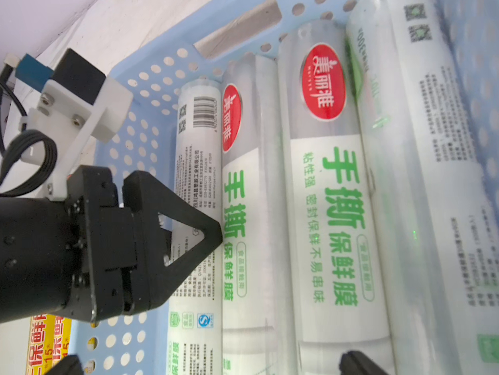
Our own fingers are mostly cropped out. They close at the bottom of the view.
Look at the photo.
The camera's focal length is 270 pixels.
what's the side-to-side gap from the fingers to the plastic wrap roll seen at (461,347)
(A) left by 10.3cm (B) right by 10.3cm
B
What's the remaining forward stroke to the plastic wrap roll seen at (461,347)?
1.5cm
